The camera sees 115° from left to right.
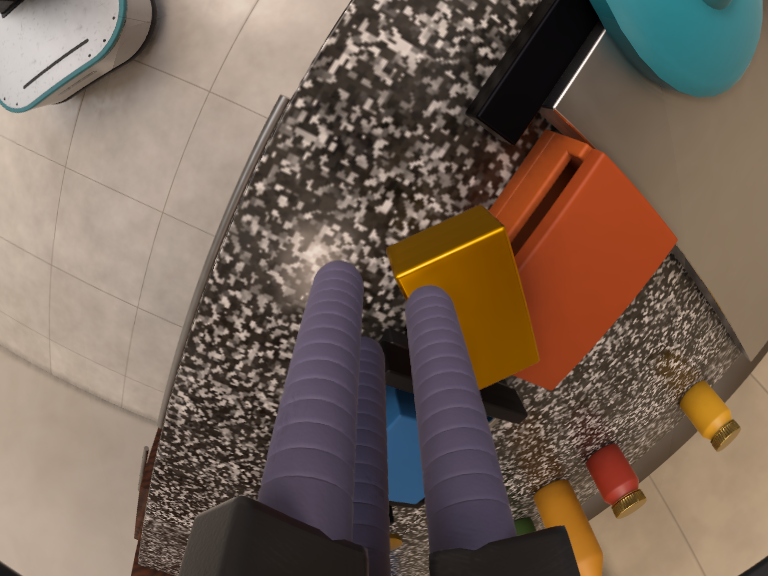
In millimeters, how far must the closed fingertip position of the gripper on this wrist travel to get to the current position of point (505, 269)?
57

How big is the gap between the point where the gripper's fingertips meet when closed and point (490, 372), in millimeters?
80

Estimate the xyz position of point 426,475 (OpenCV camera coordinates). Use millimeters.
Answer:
(9, 39, 73)

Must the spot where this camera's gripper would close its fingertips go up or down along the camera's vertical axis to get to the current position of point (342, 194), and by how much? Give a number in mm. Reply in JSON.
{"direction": "up", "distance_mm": 62}

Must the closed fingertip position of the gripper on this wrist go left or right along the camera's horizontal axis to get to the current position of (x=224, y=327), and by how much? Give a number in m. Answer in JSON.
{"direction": "left", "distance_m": 0.113}

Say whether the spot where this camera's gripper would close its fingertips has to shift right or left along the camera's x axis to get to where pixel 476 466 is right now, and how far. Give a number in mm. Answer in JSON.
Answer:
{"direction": "right", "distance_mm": 21}

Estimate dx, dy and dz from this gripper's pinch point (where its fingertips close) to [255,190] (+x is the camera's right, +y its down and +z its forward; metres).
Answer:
(-0.073, -0.065, 0.073)

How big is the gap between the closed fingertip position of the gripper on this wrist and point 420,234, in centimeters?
4.4

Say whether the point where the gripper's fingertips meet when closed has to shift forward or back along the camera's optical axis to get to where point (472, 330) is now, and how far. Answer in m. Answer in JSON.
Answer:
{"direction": "forward", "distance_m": 0.028}

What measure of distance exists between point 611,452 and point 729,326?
0.754ft

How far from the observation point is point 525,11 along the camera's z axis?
0.572ft

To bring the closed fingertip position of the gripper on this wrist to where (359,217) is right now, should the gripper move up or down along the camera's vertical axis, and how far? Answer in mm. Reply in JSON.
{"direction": "up", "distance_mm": 50}

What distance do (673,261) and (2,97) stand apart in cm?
142.3

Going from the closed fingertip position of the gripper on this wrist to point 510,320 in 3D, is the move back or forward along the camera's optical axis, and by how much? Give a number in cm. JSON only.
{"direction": "forward", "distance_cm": 2.8}

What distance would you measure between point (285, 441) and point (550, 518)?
1.739ft

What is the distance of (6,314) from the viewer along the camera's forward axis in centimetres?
115.9

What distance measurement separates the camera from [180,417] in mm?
305

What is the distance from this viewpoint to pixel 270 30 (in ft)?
2.849

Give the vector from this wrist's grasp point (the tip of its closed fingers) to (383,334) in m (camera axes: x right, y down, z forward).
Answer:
(0.002, 0.027, 0.140)

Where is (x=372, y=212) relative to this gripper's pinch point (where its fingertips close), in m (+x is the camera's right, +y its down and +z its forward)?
(-0.004, -0.053, 0.091)
